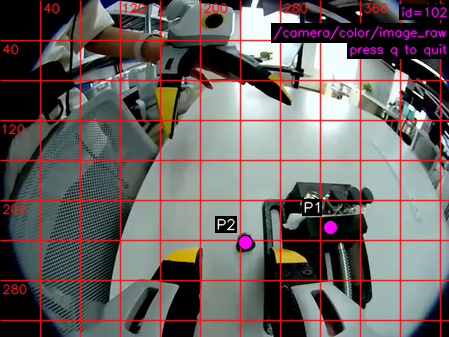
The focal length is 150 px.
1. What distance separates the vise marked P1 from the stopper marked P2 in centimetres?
8.2cm
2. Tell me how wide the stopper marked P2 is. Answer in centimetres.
1.8cm
